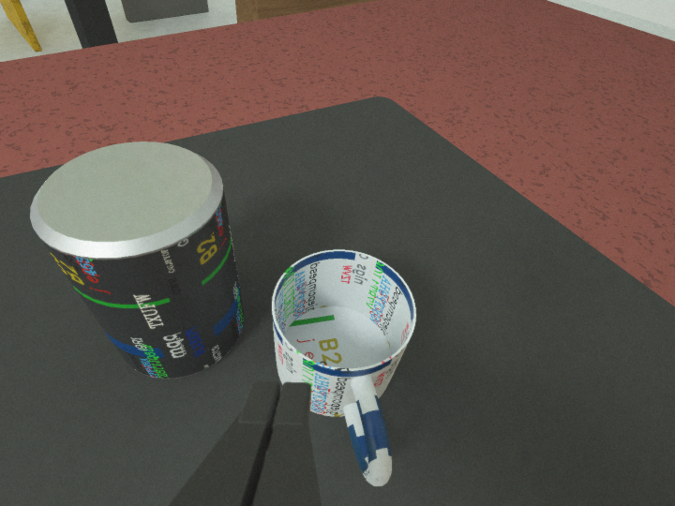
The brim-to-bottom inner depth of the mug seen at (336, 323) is 5.4 cm.
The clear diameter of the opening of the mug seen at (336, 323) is 7.0 cm.
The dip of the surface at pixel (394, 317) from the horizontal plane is 89°.
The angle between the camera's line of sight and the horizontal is 47°.
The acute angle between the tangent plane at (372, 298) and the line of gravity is 1°.
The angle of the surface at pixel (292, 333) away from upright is 90°.
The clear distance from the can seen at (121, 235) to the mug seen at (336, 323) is 2.4 cm.
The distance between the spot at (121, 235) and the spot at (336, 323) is 14.1 cm.
